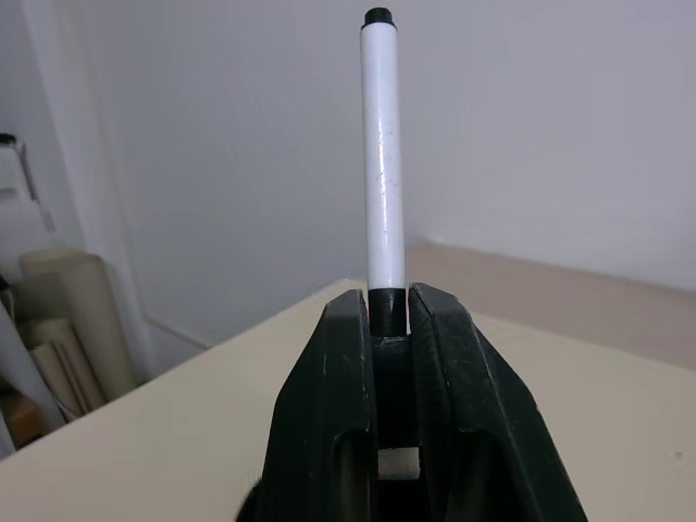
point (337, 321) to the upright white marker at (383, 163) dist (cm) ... 4.1
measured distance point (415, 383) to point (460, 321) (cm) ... 1.3
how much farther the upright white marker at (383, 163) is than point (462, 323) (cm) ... 2.3
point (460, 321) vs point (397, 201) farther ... point (397, 201)
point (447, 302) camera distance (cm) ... 8.3
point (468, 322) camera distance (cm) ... 7.6
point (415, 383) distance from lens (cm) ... 7.3
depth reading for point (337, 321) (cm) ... 7.7
